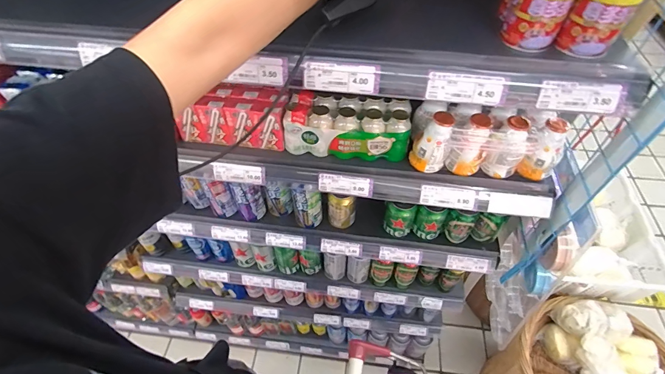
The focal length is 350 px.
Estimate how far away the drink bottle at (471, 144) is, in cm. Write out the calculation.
Edge pixels: (485, 113), (457, 175)
Real size ≈ 11.0 cm
Apparent size = √((485 − 457)² + (175 − 113)²) = 68 px
Distance from the camera = focal length × real size / apparent size = 350 × 11.0 / 68 = 56.6 cm
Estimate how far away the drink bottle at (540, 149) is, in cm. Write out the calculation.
Edge pixels: (564, 120), (528, 179)
Real size ≈ 11.3 cm
Apparent size = √((564 − 528)² + (179 − 120)²) = 69 px
Distance from the camera = focal length × real size / apparent size = 350 × 11.3 / 69 = 57.3 cm
